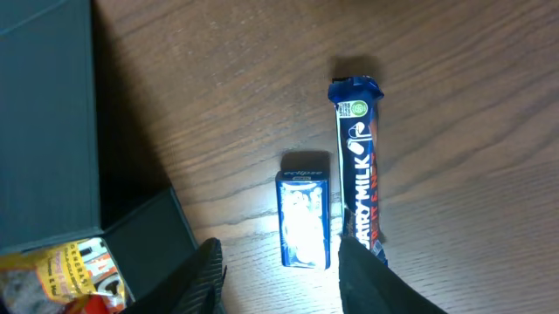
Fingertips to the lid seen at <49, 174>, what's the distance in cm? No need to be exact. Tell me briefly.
I estimate 19cm.

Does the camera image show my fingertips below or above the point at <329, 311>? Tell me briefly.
In the camera image, the fingertips are above the point at <329, 311>.

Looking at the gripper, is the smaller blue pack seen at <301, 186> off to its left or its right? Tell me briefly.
Right, judging by the image.

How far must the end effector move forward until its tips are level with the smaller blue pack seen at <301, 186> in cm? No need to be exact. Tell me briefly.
About 10cm.

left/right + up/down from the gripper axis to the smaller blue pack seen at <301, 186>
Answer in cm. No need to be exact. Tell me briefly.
You'd move 2cm to the right and 3cm down.

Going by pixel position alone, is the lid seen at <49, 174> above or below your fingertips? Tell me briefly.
In the image, the lid seen at <49, 174> is above the fingertips.

